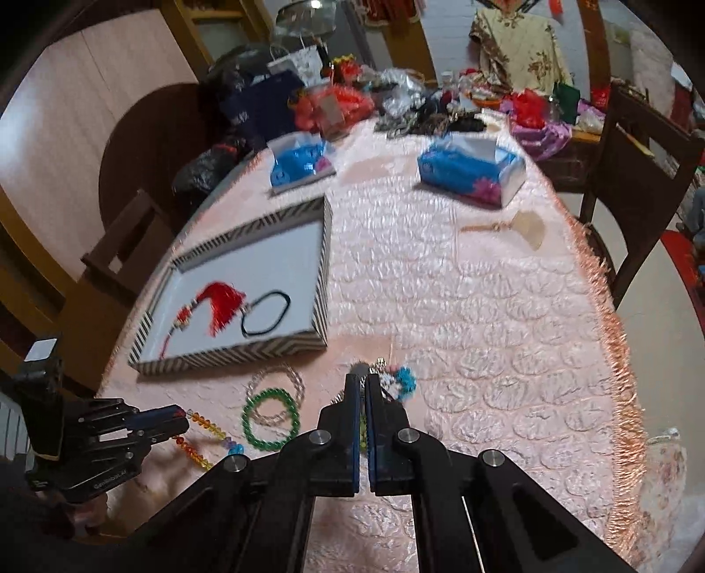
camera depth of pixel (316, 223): 38 centimetres
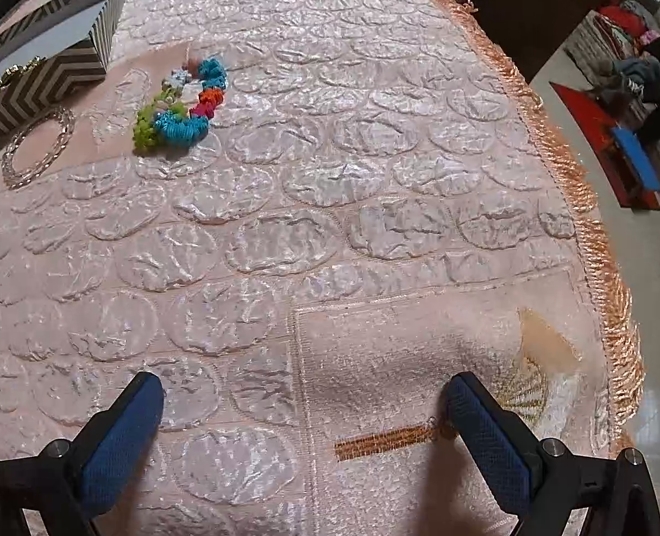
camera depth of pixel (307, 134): 15 centimetres
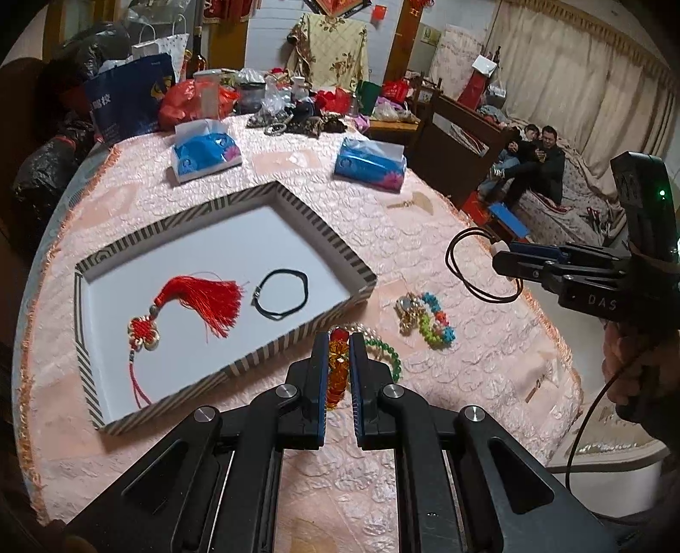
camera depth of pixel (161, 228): 29 centimetres
